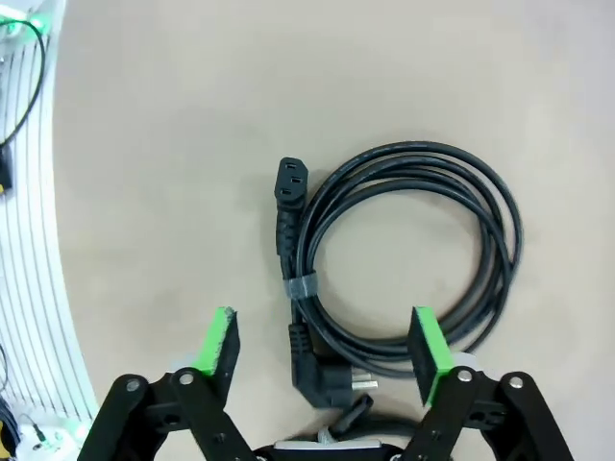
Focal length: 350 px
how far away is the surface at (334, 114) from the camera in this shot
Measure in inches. 8.2 inches
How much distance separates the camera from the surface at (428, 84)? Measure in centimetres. 20.2 centimetres
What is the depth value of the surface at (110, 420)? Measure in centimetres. 7.5 centimetres
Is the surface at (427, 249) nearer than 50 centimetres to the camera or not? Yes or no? yes
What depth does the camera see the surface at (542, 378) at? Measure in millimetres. 228 millimetres
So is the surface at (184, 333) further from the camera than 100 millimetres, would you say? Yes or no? yes
